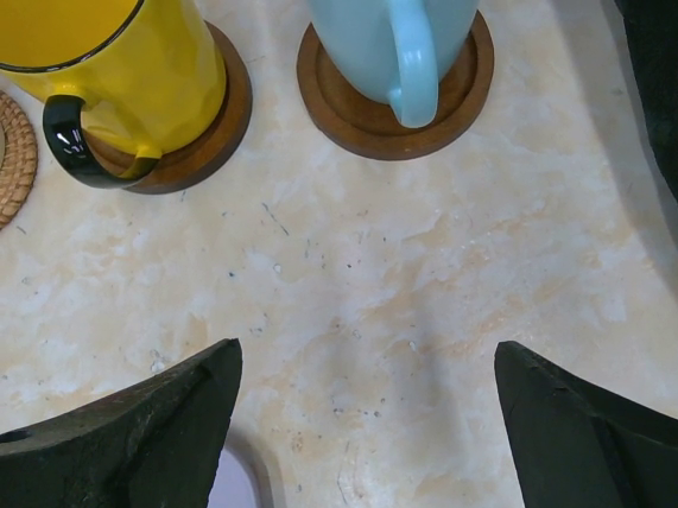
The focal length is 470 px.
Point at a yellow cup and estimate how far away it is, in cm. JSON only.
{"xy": [127, 71], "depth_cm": 19.0}
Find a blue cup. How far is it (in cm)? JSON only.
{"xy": [405, 50], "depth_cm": 15.4}
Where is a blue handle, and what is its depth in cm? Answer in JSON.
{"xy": [412, 97], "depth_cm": 16.2}
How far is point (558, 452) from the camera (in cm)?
9.9
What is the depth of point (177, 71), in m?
0.21
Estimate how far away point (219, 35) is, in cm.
26.6
